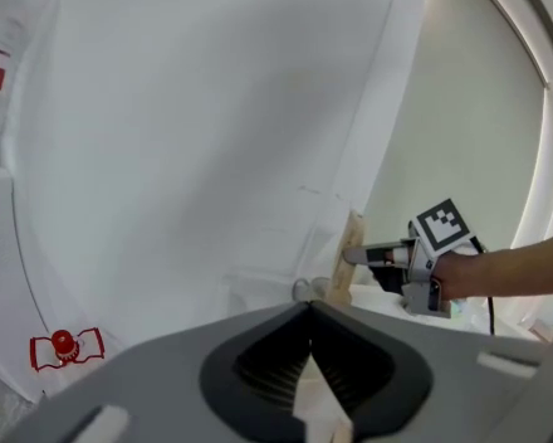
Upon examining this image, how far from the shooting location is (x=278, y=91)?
30.2 centimetres

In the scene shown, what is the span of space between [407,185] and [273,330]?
641mm

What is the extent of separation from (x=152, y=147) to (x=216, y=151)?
0.128 metres

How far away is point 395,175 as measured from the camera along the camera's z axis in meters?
0.511

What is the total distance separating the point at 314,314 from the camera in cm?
9.8

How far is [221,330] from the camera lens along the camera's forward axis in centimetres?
8.0

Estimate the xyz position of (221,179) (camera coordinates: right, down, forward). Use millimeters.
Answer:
(-102, -77, 343)

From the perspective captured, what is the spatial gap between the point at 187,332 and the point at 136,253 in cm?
40.3

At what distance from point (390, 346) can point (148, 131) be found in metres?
0.438

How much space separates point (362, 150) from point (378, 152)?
4.0 centimetres

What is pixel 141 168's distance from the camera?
12.92 inches

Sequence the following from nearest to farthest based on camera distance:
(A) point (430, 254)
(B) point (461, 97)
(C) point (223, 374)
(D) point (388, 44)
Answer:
(C) point (223, 374) → (A) point (430, 254) → (D) point (388, 44) → (B) point (461, 97)

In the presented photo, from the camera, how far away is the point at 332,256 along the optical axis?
40.0 cm

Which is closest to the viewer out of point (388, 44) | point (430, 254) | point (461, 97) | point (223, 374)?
point (223, 374)

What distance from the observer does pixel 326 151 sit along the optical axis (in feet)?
1.109

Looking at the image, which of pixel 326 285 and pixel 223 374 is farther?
pixel 326 285

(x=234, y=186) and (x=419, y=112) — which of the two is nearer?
(x=234, y=186)

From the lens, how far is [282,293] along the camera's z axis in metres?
0.379

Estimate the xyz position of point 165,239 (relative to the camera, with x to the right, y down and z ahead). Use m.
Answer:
(-0.230, 0.039, 0.371)

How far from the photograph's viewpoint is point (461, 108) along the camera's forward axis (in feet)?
1.485

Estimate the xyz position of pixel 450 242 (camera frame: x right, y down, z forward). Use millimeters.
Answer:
(208, 28, 173)

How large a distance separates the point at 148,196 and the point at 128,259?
161mm

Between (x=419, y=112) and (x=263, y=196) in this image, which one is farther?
(x=419, y=112)
